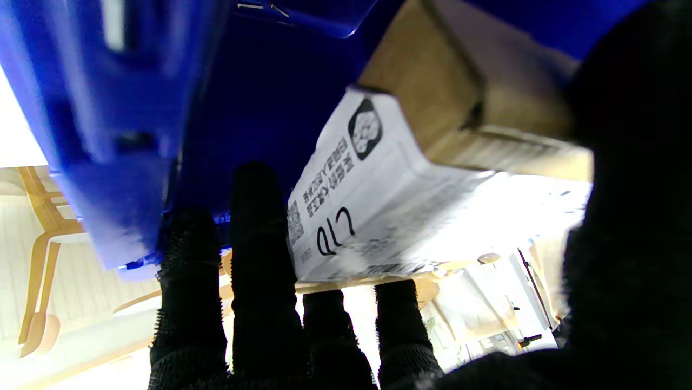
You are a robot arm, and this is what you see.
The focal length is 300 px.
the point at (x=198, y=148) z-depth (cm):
14.5
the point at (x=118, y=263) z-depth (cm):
9.2
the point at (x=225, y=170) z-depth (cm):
14.9
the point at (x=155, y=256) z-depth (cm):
10.1
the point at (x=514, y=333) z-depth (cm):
109.4
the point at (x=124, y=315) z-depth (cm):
38.3
